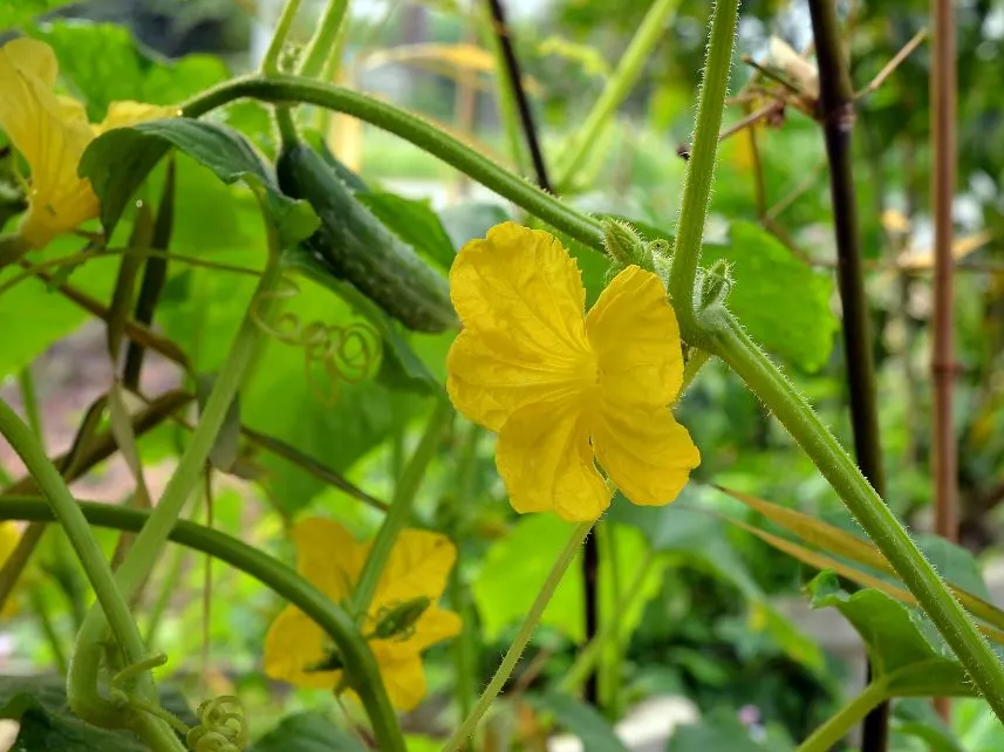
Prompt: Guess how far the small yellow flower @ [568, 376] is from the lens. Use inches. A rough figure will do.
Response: The distance from the camera to the small yellow flower @ [568, 376] is 11 inches.

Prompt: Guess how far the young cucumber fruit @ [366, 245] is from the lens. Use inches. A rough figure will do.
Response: The distance from the camera to the young cucumber fruit @ [366, 245] is 13 inches.

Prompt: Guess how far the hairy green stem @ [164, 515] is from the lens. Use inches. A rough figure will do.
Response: The distance from the camera to the hairy green stem @ [164, 515] is 12 inches.

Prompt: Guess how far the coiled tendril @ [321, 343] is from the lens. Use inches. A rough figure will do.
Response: The distance from the camera to the coiled tendril @ [321, 343] is 14 inches.

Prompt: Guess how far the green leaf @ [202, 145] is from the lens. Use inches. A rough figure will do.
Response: The distance from the camera to the green leaf @ [202, 145] is 12 inches.

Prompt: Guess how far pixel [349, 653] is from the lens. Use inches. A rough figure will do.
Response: The distance from the camera to pixel [349, 653] is 13 inches.

